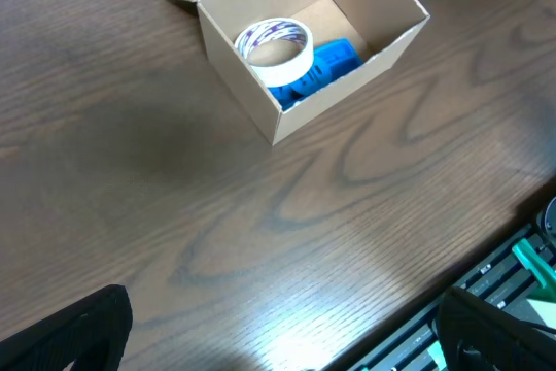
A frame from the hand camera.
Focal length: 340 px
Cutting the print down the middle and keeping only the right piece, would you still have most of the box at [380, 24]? yes
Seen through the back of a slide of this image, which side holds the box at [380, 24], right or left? left
